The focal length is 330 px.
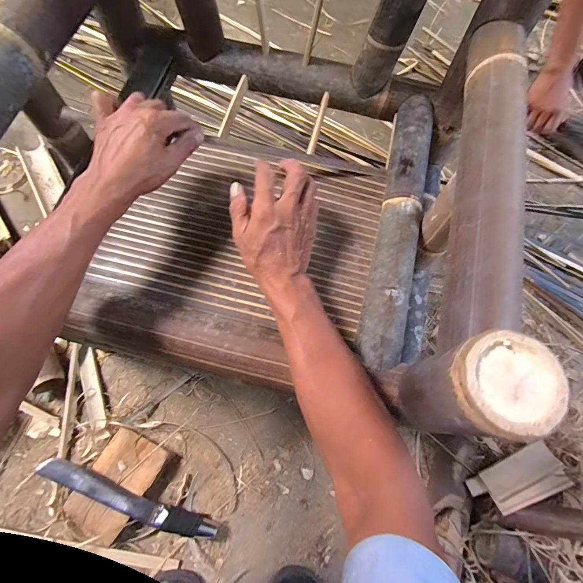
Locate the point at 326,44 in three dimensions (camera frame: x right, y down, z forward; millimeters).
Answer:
(114, -813, 1087)

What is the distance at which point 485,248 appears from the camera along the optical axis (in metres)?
0.301

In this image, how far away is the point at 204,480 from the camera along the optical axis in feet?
2.084

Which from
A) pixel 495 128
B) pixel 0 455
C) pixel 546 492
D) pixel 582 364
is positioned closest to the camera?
pixel 495 128

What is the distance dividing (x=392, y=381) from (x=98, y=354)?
0.614 metres

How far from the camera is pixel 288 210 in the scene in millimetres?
377

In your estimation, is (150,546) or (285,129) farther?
(285,129)

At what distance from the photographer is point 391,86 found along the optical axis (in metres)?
0.529

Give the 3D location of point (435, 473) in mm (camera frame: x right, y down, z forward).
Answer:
(278, 352, 638)

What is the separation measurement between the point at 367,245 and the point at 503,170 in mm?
179

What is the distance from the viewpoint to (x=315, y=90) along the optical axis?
1.843 ft

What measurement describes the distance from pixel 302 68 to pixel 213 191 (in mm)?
261

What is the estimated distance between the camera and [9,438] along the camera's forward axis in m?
0.631

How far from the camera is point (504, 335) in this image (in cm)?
24.7

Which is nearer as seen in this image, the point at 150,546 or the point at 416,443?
the point at 150,546

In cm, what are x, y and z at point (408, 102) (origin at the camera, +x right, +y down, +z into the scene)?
(19.1, -30.7, 53.7)

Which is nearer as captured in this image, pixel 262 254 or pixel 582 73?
pixel 262 254

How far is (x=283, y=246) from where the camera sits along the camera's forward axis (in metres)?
0.373

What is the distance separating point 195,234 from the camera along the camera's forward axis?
0.457 m

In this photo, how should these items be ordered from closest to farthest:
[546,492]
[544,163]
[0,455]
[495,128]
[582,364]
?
[495,128] < [546,492] < [0,455] < [582,364] < [544,163]

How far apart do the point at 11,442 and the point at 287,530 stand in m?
0.552

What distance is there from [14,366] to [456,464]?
0.690m

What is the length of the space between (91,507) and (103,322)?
402 mm
